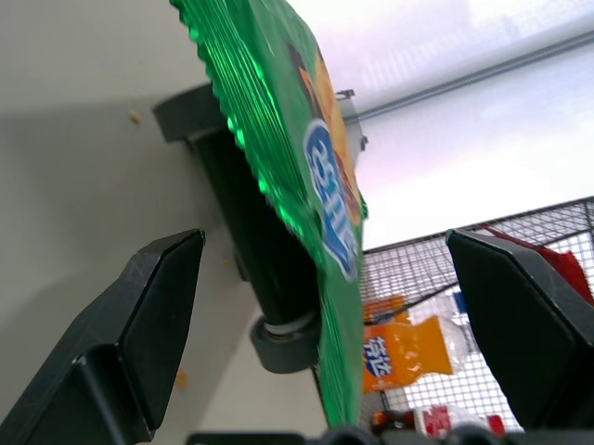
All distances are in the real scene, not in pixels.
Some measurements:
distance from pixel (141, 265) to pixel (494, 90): 0.905 m
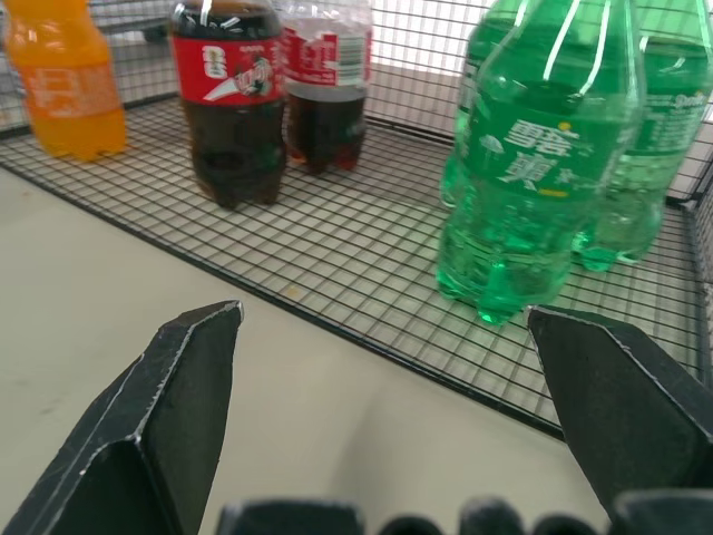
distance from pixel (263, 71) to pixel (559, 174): 0.171 m
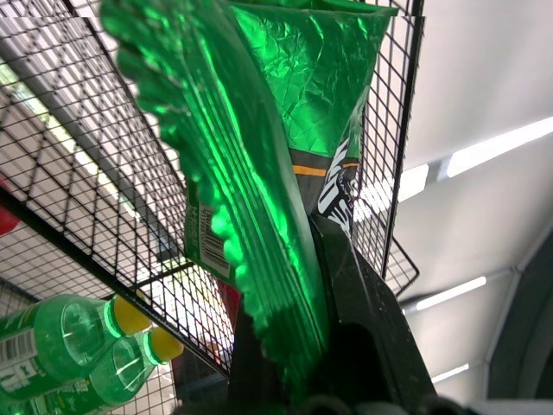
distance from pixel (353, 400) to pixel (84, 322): 0.221 m
